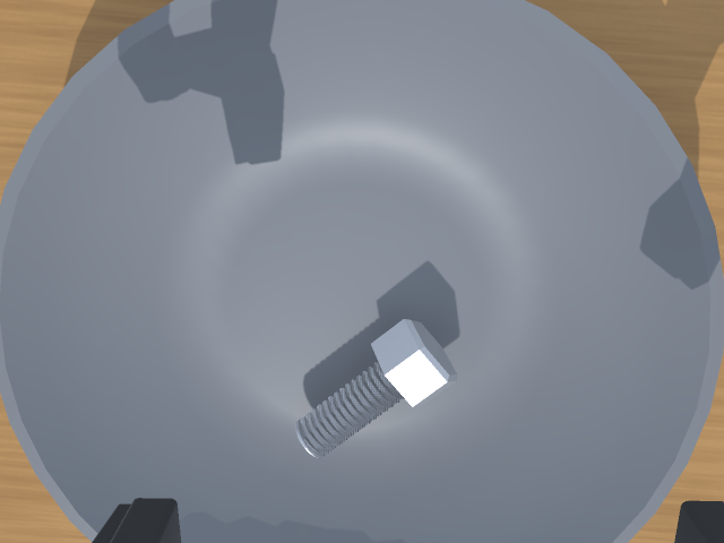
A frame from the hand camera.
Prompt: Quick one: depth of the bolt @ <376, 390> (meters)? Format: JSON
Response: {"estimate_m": 0.156}

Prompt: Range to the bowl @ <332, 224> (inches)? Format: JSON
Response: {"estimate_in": 6.2}

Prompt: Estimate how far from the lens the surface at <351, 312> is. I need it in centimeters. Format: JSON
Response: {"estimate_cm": 16.5}

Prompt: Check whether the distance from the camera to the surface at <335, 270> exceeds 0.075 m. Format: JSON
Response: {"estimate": true}

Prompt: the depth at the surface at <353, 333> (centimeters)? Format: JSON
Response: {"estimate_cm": 16.6}

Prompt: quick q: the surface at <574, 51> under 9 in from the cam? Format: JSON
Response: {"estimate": true}

